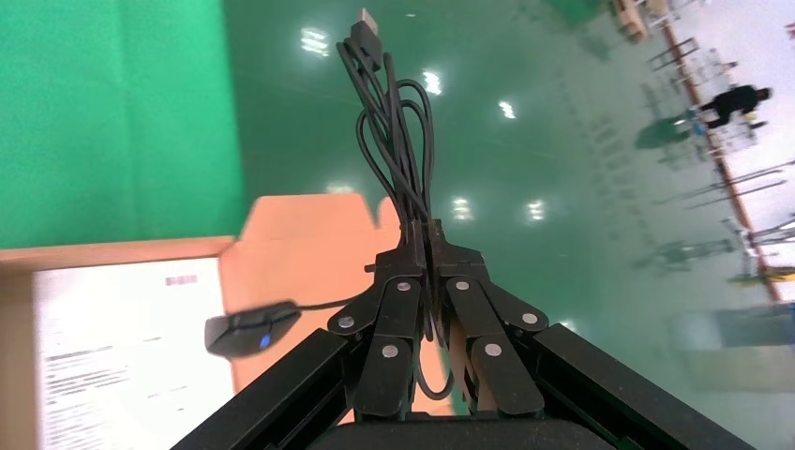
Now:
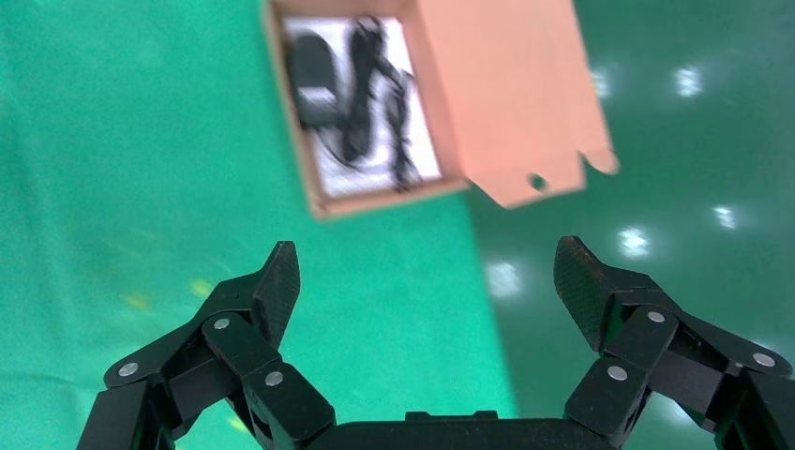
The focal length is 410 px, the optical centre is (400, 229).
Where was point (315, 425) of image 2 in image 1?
on the gripper
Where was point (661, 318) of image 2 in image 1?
on the gripper
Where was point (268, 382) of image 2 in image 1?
on the gripper
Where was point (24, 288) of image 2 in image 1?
out of view
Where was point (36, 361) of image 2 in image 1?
out of view
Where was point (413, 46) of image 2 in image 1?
[229, 286]
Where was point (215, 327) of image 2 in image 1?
on the gripper
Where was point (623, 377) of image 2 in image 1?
on the gripper
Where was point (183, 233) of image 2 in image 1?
out of view
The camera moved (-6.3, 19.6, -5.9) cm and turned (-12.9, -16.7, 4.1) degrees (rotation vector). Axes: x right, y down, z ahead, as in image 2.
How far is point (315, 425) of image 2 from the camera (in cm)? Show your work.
Same point in image 1: it moves with the camera, so can't triangulate
Depth: about 7.1 cm
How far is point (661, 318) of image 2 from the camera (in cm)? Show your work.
Same point in image 1: it moves with the camera, so can't triangulate
Depth: about 9.8 cm
